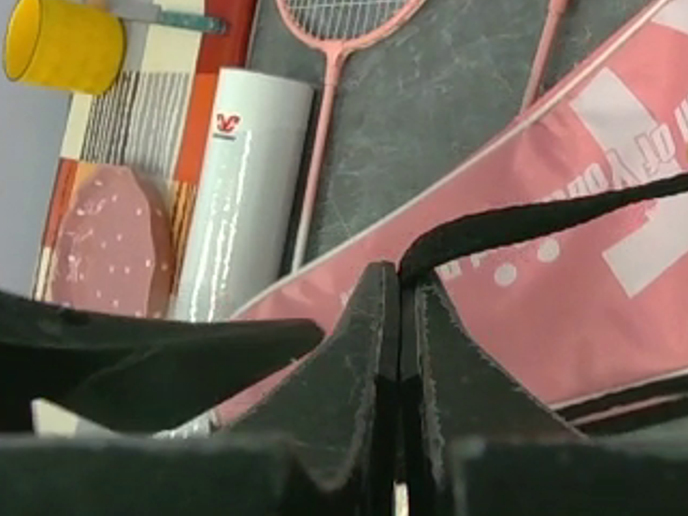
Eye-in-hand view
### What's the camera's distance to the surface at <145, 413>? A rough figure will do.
0.28 metres.

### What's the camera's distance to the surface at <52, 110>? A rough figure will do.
0.96 metres.

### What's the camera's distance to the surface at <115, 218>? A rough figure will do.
0.78 metres.

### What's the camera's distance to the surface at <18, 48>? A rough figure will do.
0.82 metres.

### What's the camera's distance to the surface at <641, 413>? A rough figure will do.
0.38 metres.

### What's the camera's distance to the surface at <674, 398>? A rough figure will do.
0.37 metres.

